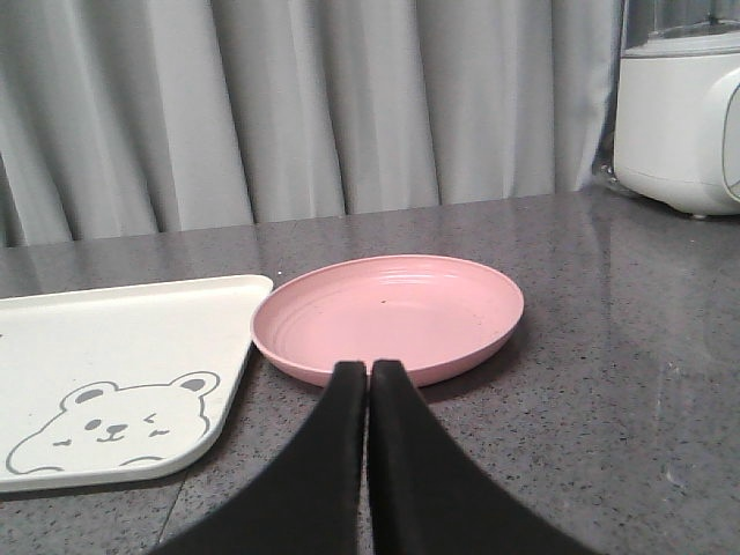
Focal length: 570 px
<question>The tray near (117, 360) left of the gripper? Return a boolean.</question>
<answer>true</answer>
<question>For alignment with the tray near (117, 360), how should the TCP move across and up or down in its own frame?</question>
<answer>left 18.8 centimetres; down 15.6 centimetres</answer>
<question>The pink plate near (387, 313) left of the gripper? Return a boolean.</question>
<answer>false</answer>
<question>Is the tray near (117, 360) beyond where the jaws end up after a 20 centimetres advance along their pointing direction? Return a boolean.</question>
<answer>true</answer>
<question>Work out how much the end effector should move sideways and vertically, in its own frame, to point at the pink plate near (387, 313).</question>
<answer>right 1.8 centimetres; down 13.5 centimetres</answer>
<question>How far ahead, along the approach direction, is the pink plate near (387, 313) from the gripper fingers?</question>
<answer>roughly 31.4 centimetres</answer>
